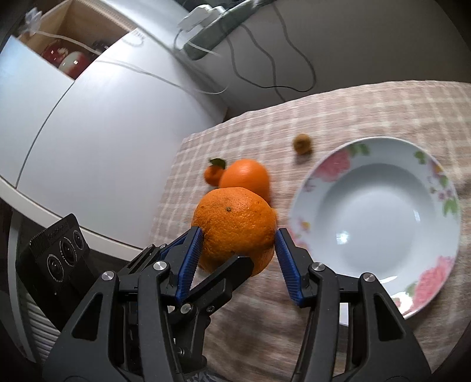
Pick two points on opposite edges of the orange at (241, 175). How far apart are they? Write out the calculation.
Physical size ≈ 5.6 cm
Opposite edges: (225, 170), (269, 184)
Apparent size = √((269 - 225)² + (184 - 170)²) = 46 px
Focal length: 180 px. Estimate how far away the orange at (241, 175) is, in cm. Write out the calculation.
Depth = focal length × physical size / apparent size = 180 × 5.6 / 46 = 21.9 cm
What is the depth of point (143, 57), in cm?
42.3
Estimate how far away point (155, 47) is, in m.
0.450
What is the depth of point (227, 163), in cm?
33.2
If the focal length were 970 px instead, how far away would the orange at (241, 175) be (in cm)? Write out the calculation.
Depth = focal length × physical size / apparent size = 970 × 5.6 / 46 = 118.1 cm
